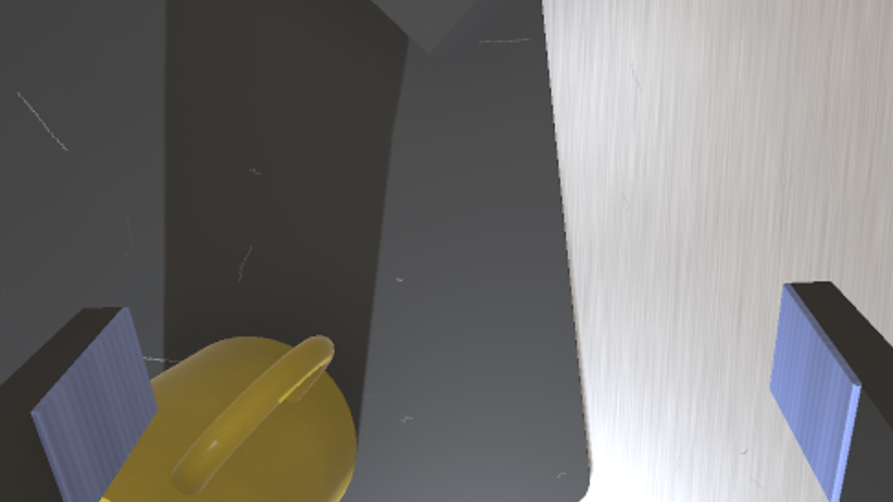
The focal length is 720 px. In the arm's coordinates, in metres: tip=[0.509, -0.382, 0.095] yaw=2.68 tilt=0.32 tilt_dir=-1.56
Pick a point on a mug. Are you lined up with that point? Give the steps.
Mug: pixel (267, 466)
Going straight down, the gripper lands at: (546, 212)
Offset right in the picture: about -0.086 m
Offset up in the picture: about -0.070 m
Picture right, in the arm's axes = (cos(yaw), sin(yaw)) = (cos(2.68), sin(2.68)) = (-0.895, 0.445)
Picture up, in the arm's axes = (-sin(yaw), cos(yaw)) = (-0.445, -0.895)
Move = offset right * picture right + offset up * picture up = -0.086 * (-0.895, 0.445) + (-0.070) * (-0.445, -0.895) = (0.108, 0.024) m
Target = tip + move = (0.509, -0.382) + (0.108, 0.024) = (0.617, -0.358) m
Length of the move = sqrt(0.108^2 + 0.024^2) = 0.111 m
Lined up (within 0.02 m)? 0.111 >= 0.02, so no
